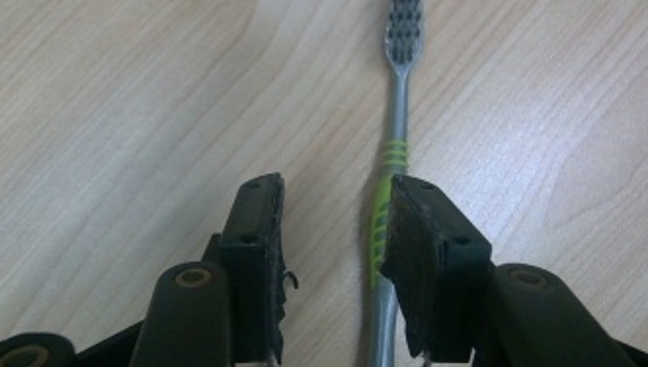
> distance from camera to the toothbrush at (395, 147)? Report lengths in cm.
14.8 centimeters
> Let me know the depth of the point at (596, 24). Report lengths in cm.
16.2 centimeters
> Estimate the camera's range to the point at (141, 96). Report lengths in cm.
14.9 centimeters
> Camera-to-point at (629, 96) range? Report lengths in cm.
16.1 centimeters
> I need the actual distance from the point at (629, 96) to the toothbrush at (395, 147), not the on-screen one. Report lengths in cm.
8.9 centimeters
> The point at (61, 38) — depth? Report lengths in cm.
14.9 centimeters
